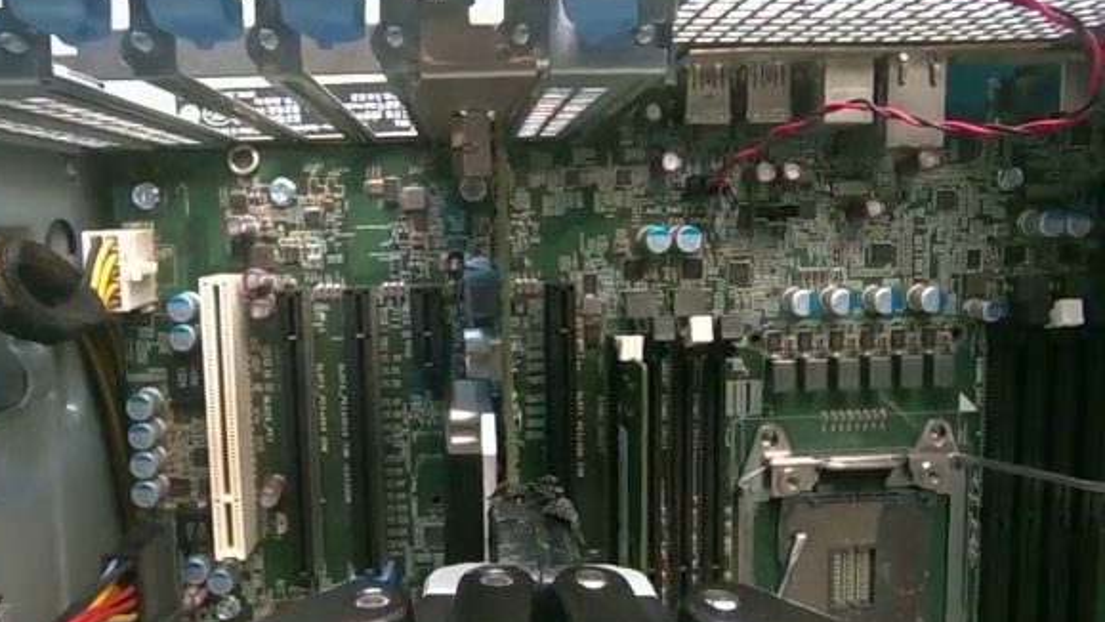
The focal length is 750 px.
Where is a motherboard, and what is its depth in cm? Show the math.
Pixel: (729, 359)
Edge pixels: (128, 339), (988, 369)
Size in pixels = √((988 - 128)² + (369 - 339)²) = 861 px
True size ≈ 27.5 cm
Distance from the camera = focal length · true size / size in pixels = 750 · 27.5 / 861 = 24.0 cm
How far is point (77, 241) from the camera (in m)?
0.222
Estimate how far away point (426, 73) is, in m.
0.125
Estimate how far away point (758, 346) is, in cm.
23.9
